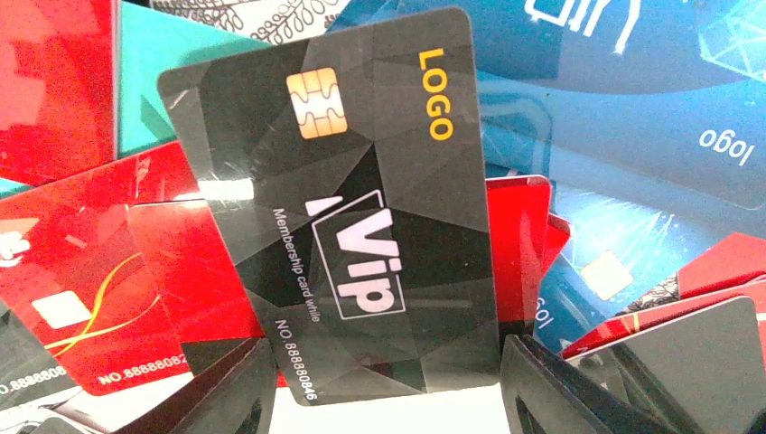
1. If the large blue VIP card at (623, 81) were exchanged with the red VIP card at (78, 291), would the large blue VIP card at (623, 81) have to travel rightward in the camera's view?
no
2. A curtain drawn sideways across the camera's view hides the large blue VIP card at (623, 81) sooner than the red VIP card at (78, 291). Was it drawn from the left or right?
right
